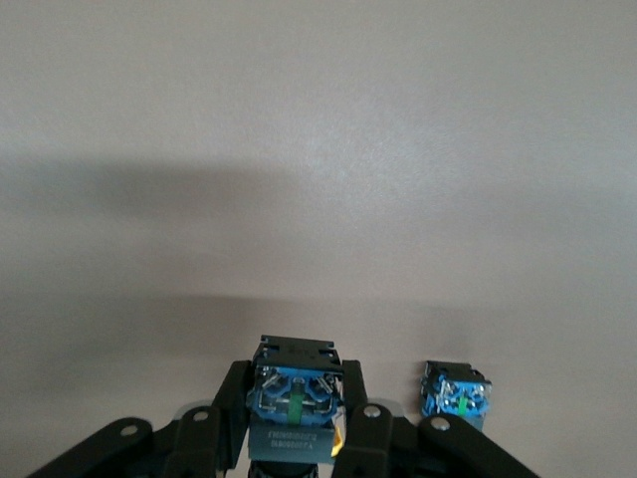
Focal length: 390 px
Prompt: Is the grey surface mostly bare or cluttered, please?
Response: Mostly bare

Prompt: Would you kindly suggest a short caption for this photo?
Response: Two blue-and-black components near a gripper

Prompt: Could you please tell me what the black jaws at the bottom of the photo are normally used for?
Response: They are normally used for gripping and holding objects.

Prompt: Camera-wise, the point at (296,398) or the surface at (76,39), which is closer?
Response: the point at (296,398)

